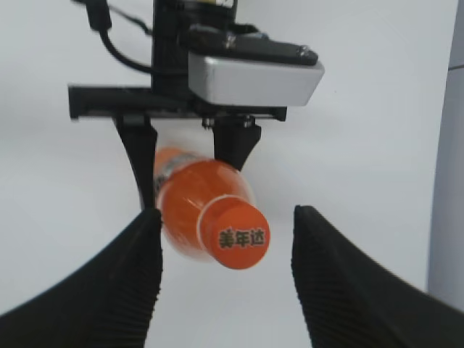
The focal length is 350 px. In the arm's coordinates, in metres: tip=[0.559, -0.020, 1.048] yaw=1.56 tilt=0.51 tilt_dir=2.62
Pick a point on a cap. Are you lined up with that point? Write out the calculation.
Cap: at (236, 234)
Where the gripper would land: (201, 216)
Error right in the picture: about 0.014 m
Error up in the picture: about -0.007 m
Picture right, in the arm's axes = (cos(yaw), sin(yaw)) = (cos(1.56), sin(1.56)) = (0.011, 1.000)
Picture up, in the arm's axes = (-sin(yaw), cos(yaw)) = (-1.000, 0.011)
Move = error right * picture right + error up * picture up = 0.014 * (0.011, 1.000) + (-0.007) * (-1.000, 0.011) = (0.007, 0.014) m
New position = tip + move = (0.559, -0.020) + (0.007, 0.014) = (0.566, -0.006) m
Distance to move = sqrt(0.007^2 + 0.014^2) = 0.016 m
Lined up (within 0.02 m)? 0.016 < 0.02, so yes
